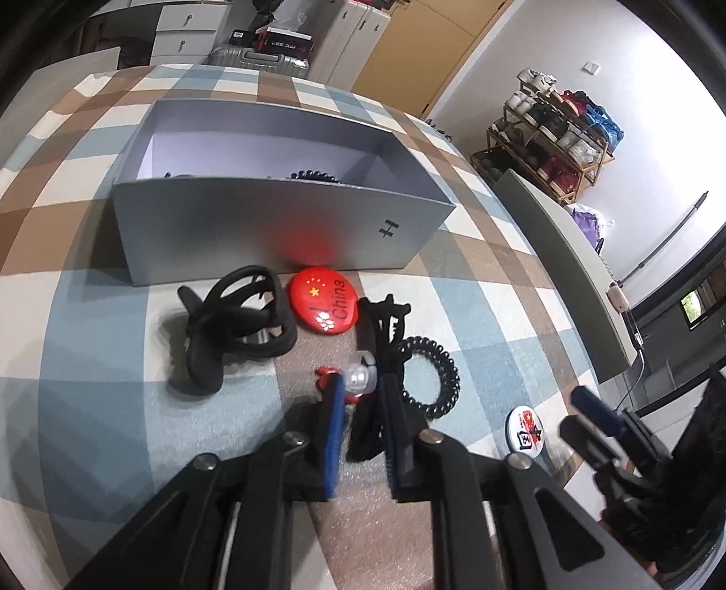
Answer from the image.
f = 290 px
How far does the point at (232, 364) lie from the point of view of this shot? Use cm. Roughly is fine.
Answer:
12 cm
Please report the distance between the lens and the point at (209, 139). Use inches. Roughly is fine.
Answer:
6 in
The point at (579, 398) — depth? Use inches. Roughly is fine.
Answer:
6 in
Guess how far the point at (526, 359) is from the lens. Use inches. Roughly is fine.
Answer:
9 in
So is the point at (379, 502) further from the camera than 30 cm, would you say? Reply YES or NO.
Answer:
NO
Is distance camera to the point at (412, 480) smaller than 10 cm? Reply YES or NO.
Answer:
YES
